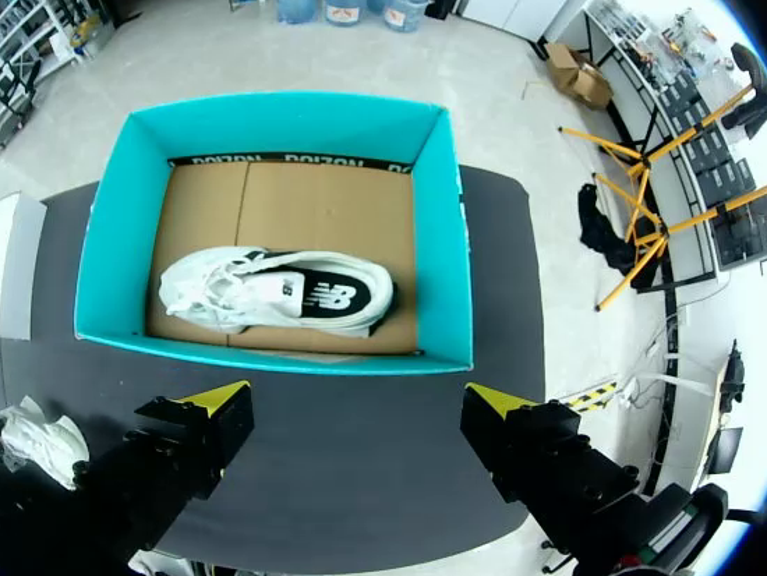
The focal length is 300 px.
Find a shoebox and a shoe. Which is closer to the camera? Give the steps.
Shoebox: pixel (352, 175), depth: about 41.7 cm
Shoe: pixel (228, 289), depth: about 29.6 cm
Comparison: 29.6 < 41.7
Closer to the camera: shoe
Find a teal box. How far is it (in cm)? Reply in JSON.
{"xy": [399, 135], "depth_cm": 34.5}
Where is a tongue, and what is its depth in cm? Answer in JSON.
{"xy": [281, 289], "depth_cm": 29.6}
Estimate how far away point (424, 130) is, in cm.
32.9
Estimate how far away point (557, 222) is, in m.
1.38
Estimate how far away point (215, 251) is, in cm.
33.2
